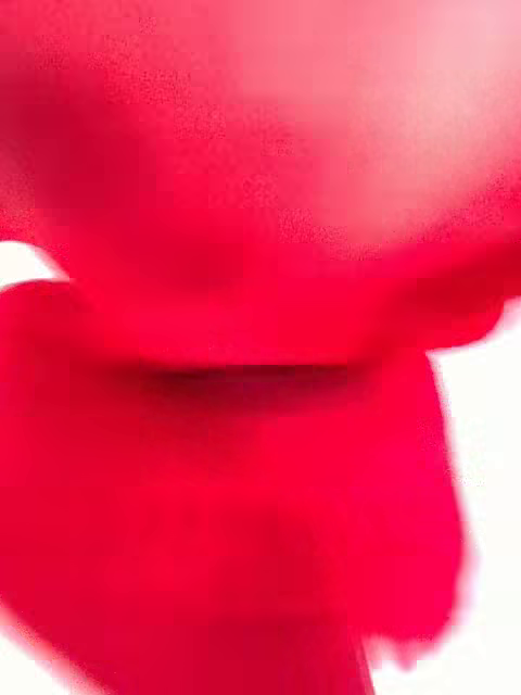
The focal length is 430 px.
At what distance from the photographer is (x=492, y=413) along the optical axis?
83 mm

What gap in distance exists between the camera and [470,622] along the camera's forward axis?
100mm

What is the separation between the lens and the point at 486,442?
8.5cm

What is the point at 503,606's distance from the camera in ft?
0.32

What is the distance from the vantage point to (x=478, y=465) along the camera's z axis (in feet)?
0.28

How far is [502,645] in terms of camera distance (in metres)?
0.10

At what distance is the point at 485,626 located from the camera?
0.10m
